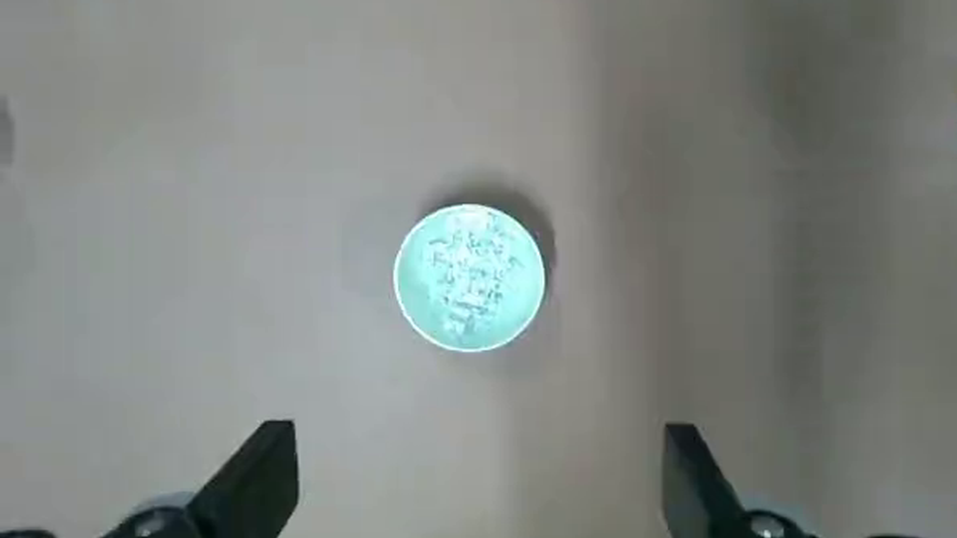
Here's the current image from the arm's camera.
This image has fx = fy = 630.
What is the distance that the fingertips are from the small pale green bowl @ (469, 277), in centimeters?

Around 43.9 cm

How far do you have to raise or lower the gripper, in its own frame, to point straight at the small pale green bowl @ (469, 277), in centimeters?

Down: 4.9 cm

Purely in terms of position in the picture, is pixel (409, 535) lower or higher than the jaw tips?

Lower

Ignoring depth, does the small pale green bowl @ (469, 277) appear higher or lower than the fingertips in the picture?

Higher

